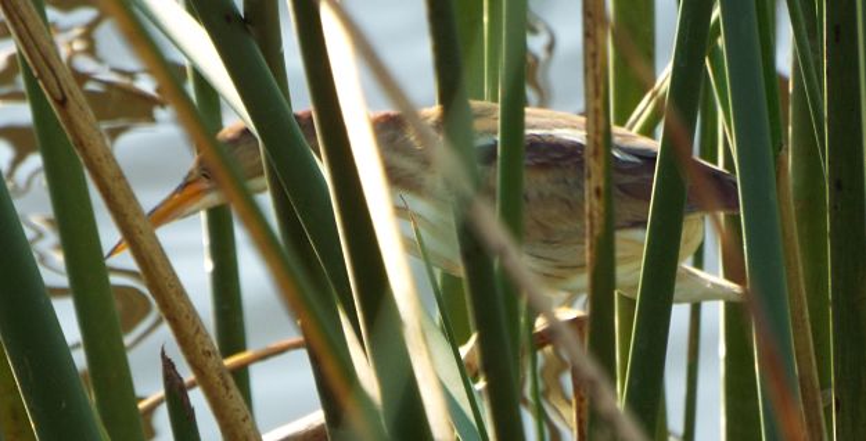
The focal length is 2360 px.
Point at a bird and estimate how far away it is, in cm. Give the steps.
Position in the image: (542, 196)
Opposite edges: (198, 157), (730, 212)
Size in pixels = √((730 − 198)² + (212 − 157)²) = 535 px
Real size ≈ 24.5 cm
Distance = focal length × real size ÷ size in pixels = 2360 × 24.5 ÷ 535 = 108.1 cm
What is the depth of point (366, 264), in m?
0.61
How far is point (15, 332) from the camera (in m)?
0.62
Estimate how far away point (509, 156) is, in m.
0.64
